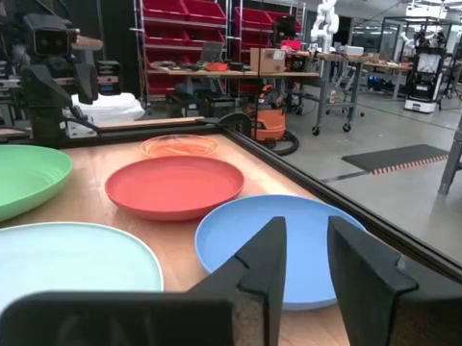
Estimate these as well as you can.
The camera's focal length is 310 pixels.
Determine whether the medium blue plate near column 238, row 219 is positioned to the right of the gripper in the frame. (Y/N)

N

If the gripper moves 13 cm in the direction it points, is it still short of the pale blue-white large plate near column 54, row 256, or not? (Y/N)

Y

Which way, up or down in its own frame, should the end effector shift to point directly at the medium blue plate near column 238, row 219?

For pointing at the medium blue plate near column 238, row 219, the required vertical shift in the gripper frame is down.

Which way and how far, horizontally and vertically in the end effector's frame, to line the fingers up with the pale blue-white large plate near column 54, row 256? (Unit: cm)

The gripper should go 24.0 cm to the left and 13.7 cm down.

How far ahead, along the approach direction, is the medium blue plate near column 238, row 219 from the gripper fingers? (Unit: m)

0.249 m along the approach axis.

